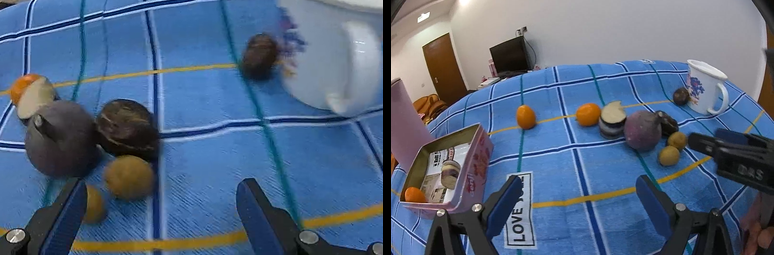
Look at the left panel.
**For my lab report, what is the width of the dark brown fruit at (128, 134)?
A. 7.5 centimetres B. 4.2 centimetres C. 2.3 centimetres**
B.

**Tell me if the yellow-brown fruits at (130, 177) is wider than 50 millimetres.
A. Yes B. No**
B.

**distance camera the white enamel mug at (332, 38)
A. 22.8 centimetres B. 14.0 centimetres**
B.

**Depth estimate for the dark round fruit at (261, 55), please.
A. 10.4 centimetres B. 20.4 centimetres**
B.

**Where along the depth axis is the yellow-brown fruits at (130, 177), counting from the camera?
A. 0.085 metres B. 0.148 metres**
B.

